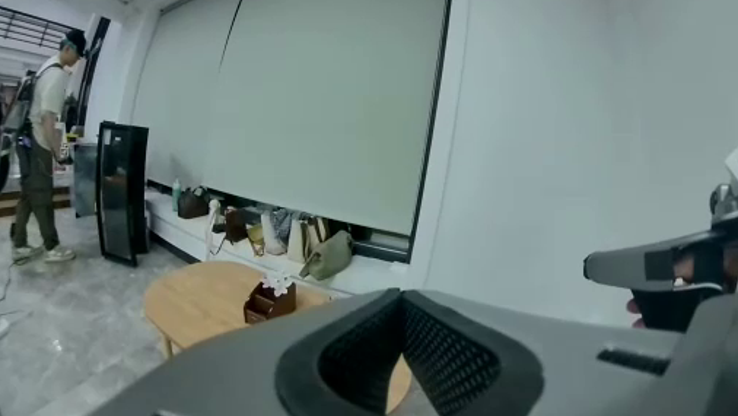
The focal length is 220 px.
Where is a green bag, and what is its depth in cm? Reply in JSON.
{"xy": [330, 259], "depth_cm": 108.2}
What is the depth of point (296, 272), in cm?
113.7
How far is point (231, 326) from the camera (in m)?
0.512
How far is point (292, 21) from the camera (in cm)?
127.8
